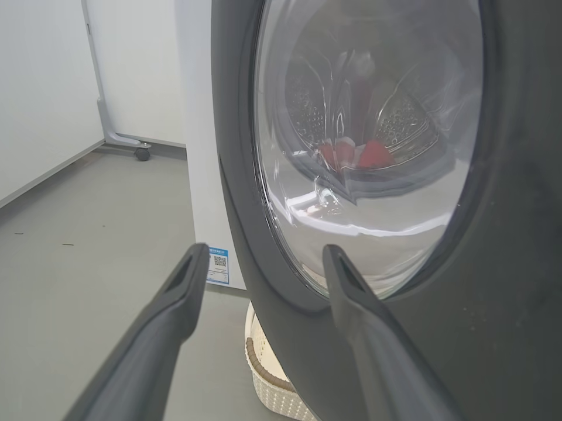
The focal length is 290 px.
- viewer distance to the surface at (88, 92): 39.7 inches
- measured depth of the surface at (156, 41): 37.0 inches
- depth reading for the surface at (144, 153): 45.2 inches
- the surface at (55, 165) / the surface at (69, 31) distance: 17.1 inches
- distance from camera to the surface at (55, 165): 35.5 inches
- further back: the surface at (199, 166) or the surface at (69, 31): the surface at (69, 31)
